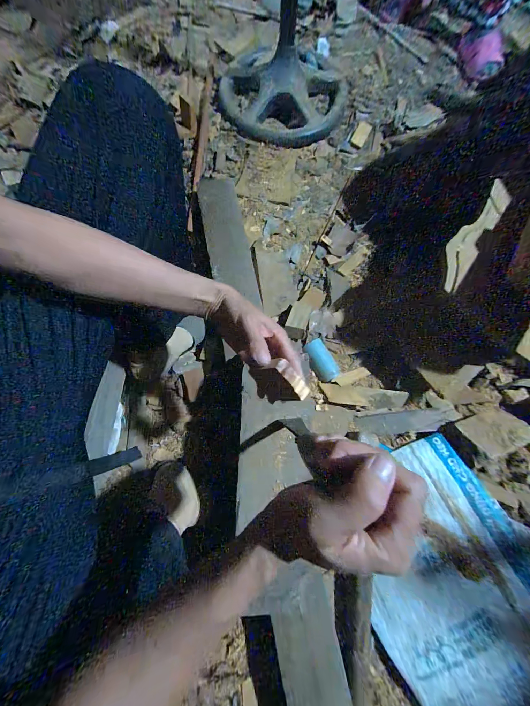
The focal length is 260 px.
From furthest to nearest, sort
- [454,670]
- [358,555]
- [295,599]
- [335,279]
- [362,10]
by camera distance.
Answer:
1. [362,10]
2. [335,279]
3. [454,670]
4. [295,599]
5. [358,555]

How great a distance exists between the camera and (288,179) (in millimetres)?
719

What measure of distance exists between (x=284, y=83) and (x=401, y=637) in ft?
4.205

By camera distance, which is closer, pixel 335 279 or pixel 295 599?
pixel 295 599

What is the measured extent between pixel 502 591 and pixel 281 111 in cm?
117.7

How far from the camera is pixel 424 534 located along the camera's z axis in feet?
1.591

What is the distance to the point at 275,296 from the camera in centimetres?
63.2

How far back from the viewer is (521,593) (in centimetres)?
42.6

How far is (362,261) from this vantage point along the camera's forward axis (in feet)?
2.325

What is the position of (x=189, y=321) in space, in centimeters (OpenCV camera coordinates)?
(-16.4, -6.9, 55.7)

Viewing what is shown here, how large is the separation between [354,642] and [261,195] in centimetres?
94.3

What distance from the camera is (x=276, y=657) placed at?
42.0 cm

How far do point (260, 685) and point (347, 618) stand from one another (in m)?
0.172

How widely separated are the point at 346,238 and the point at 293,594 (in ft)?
2.504

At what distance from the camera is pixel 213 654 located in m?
0.425

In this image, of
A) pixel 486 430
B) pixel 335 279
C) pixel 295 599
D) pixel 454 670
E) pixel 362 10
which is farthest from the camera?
pixel 362 10

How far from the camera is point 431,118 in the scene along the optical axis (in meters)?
0.793

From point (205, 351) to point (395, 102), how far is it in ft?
3.135

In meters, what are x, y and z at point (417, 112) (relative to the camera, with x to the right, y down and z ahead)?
(0.472, -0.744, 0.797)

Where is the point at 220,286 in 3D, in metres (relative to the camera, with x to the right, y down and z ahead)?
(-0.056, -0.082, 0.320)

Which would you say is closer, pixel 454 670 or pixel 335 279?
pixel 454 670

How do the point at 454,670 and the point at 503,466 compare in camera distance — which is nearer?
the point at 454,670

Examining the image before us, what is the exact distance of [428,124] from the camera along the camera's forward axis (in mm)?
790
